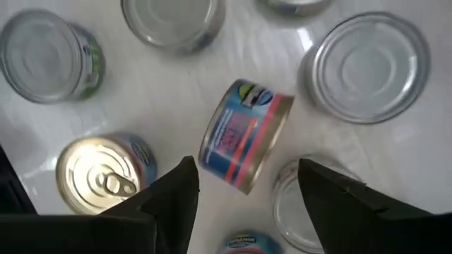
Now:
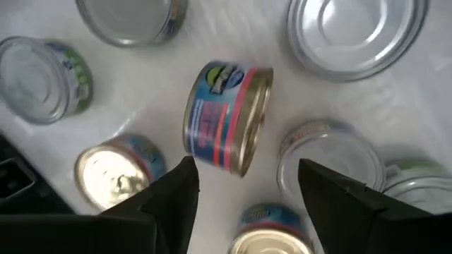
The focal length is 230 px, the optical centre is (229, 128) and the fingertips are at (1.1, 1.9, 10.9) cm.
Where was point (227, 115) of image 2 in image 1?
[254, 129]
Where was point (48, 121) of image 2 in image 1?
[42, 100]
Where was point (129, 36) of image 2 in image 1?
[159, 36]
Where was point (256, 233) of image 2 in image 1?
out of view
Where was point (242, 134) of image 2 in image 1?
[264, 152]
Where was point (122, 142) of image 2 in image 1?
[121, 139]
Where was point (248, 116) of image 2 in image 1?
[273, 135]
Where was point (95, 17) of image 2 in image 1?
[133, 8]
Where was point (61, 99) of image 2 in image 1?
[68, 82]
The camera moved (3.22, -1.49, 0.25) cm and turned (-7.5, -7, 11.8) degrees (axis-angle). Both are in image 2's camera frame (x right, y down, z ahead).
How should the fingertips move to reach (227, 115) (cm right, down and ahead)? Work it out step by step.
Match in image 1: (254, 129)
Lens distortion: small
Without the rotation = (254, 129) rotated by (7.5, 7, -11.8) degrees = (280, 90)
Disparity in x = 280 - 227 = 53 px
Pixels from centre = 280 - 229 = 51 px
Depth = (focal length * move right - pixels from centre * move ahead) / disparity = (230 * 3.22 - 51 * 0.25) / 53 = (740.6 - 12.75) / 53 = 727.85 / 53 = 13.7 cm
Right of the camera = (x - centre x) * depth / focal length = (227 - 229) * 13.7 / 230 = -0.1 cm
Down from the camera = (y - centre y) * depth / focal length = (115 - 128) * 13.7 / 230 = -0.8 cm
From the fingertips = (right, down, depth) - fingertips = (-0.1, -0.8, 13.7) - (1.1, 1.9, 10.9) = (-1.2, -2.7, 2.8) cm
Between the fingers? no
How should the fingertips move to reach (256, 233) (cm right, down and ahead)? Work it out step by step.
Match in image 1: out of view, so can't triangulate
Depth: about 21.3 cm
Right of the camera = (x - centre x) * depth / focal length = (256 - 229) * 21.3 / 230 = 2.5 cm
Down from the camera = (y - centre y) * depth / focal length = (233 - 128) * 21.3 / 230 = 9.7 cm
From the fingertips = (right, down, depth) - fingertips = (2.5, 9.7, 21.3) - (1.1, 1.9, 10.9) = (1.4, 7.8, 10.4) cm
Between the fingers? no
